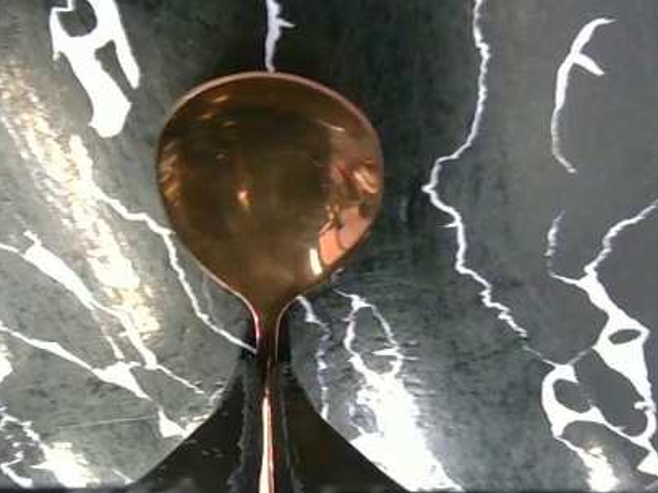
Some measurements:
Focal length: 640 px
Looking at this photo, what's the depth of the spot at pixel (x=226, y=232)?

roughly 4.8 inches

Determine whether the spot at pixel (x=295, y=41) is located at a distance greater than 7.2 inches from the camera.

nope

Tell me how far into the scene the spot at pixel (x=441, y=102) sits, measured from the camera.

roughly 4.7 inches

